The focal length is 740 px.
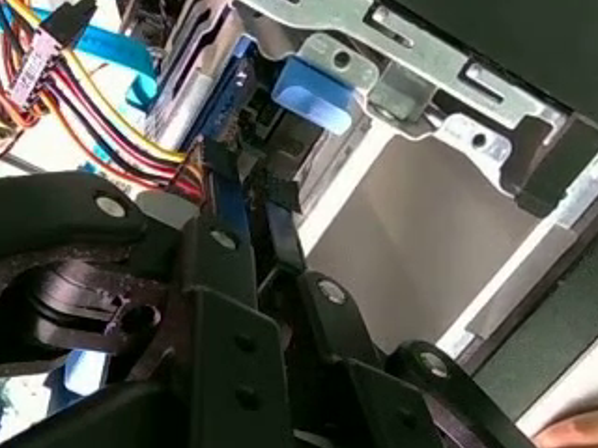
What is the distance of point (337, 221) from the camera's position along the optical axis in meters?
0.327

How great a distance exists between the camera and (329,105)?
0.513 ft

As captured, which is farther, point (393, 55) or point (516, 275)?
point (516, 275)

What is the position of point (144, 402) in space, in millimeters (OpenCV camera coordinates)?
(-18, 21, 85)

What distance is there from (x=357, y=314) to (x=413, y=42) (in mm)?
55

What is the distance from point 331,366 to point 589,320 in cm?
9.3

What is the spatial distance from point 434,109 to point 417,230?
9.3 cm

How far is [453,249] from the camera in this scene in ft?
0.749

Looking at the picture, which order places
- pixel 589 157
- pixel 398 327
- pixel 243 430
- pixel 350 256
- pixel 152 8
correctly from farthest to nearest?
pixel 350 256, pixel 152 8, pixel 398 327, pixel 589 157, pixel 243 430

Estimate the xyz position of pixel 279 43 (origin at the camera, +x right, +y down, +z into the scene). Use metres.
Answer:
(-0.004, -0.038, 0.157)

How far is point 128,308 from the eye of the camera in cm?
10.9

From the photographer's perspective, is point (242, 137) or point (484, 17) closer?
point (484, 17)

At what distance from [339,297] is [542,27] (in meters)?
0.064

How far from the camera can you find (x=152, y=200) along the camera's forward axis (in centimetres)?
12.8

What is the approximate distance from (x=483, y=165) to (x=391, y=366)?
0.069 m

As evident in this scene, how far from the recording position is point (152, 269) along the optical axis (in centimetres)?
11.1

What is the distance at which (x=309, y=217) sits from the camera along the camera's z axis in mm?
177

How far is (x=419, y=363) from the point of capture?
12.1 cm

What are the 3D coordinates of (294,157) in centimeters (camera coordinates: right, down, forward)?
(-0.1, -1.5, 17.0)

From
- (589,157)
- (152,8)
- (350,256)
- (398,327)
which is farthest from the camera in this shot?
(350,256)

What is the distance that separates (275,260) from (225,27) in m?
0.072

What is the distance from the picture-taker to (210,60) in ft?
0.564
